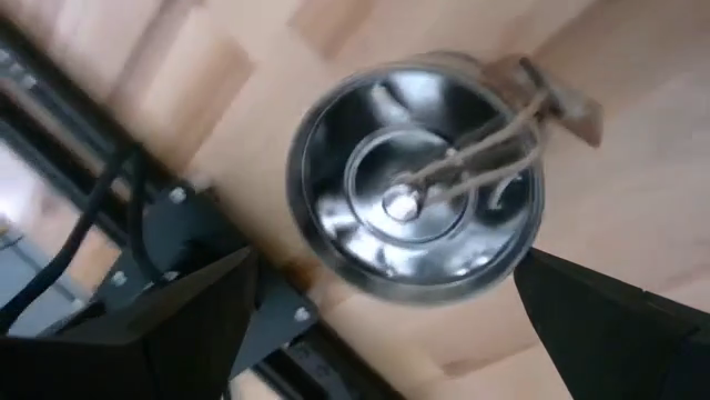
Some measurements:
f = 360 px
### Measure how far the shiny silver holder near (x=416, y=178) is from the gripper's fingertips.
I estimate 2.8 centimeters.

